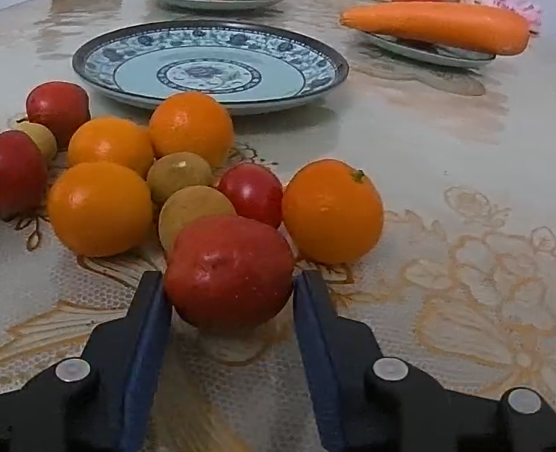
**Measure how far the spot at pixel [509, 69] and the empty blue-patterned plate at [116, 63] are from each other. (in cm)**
37.8 cm

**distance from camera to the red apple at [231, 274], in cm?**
10.7 cm

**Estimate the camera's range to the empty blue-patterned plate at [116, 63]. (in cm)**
27.7 cm

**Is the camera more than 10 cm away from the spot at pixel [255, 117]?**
Yes

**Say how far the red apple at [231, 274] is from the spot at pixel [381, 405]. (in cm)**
4.8 cm

